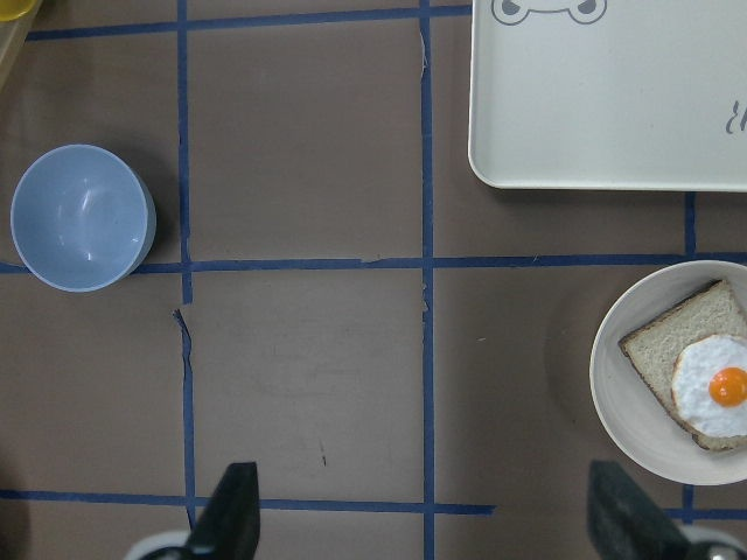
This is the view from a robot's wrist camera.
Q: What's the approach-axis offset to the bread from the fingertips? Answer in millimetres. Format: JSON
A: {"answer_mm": 323}
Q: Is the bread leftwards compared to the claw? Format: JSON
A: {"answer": false}
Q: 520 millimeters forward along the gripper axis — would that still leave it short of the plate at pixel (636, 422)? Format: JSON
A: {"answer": false}
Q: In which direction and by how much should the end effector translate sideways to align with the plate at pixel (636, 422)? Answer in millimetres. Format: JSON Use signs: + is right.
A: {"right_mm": 226}
